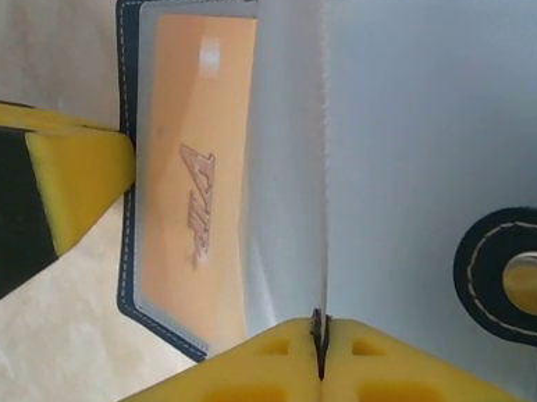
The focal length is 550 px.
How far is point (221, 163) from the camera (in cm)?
14.4
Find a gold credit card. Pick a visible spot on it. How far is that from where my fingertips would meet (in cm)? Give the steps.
Where the fingertips would meet: pixel (323, 349), depth ≈ 9.3 cm
Gold credit card: pixel (188, 246), depth ≈ 15.7 cm
Forward = object depth − fingertip depth = 15.7 − 9.3 = 6.4 cm
Right of the fingertips ≈ -3.8 cm
Down from the fingertips ≈ -0.5 cm
Distance = √(forward² + right² + down²) = √(6.4² + (-3.8)² + (-0.5)²) = 7.5 cm
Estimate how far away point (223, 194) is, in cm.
14.5
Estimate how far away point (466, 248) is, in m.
0.098
